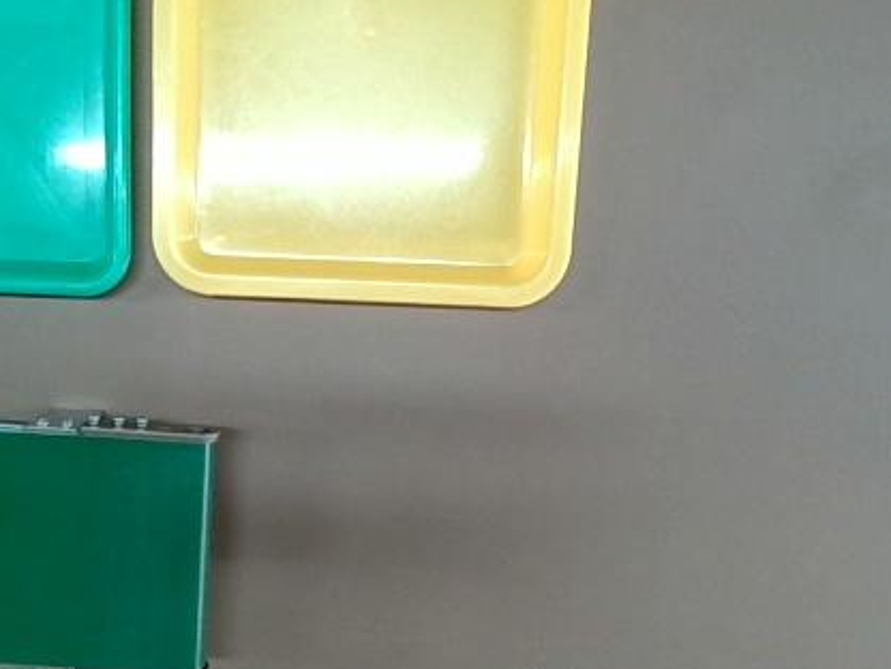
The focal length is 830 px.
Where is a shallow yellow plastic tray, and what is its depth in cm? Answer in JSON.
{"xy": [371, 39], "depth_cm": 52.6}
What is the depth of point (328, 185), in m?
0.540
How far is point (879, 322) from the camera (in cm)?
56.5
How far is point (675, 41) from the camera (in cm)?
53.1
